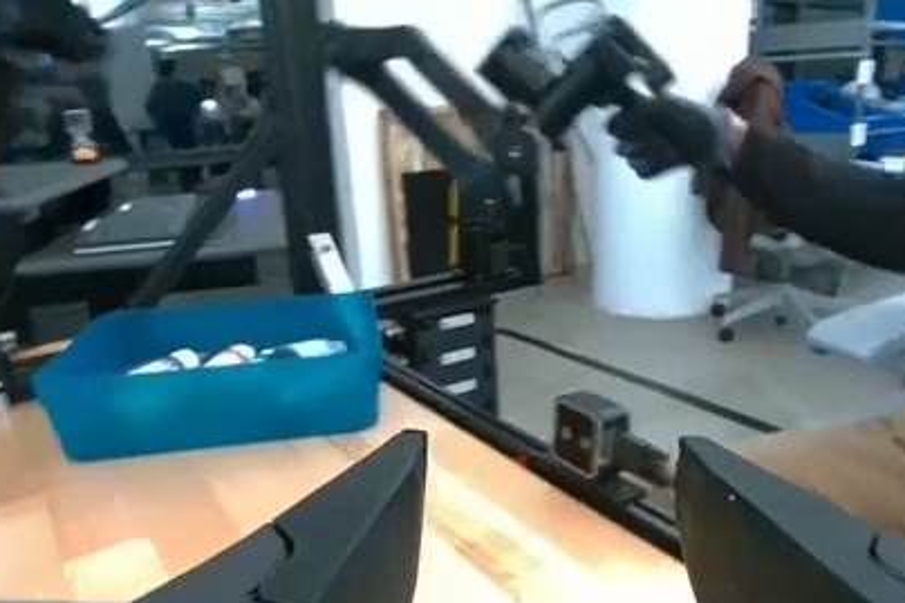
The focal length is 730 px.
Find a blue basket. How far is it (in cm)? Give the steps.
Pixel: (122, 413)
Endpoints: (37, 393), (380, 355)
Apparent span = √((380 - 37)² + (393 - 355)²) = 345 px
Physical span ≈ 24.7 cm
Distance = focal length · physical span / apparent span = 730 · 24.7 / 345 = 52.3 cm
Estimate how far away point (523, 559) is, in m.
0.416
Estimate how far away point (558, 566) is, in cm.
40.8
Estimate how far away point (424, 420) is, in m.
0.599
